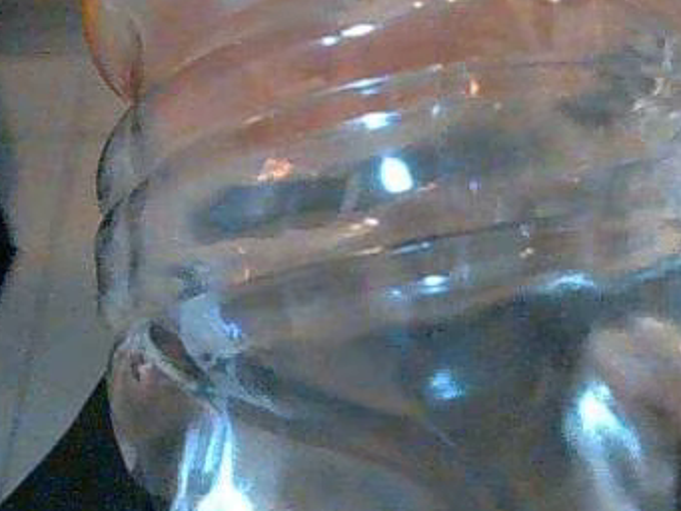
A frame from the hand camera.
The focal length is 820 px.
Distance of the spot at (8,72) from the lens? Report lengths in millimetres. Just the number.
873
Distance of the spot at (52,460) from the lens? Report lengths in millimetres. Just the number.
72
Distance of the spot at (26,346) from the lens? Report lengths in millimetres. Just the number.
755
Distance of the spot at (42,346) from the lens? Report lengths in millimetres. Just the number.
756
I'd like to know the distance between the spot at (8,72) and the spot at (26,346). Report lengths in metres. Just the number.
0.309
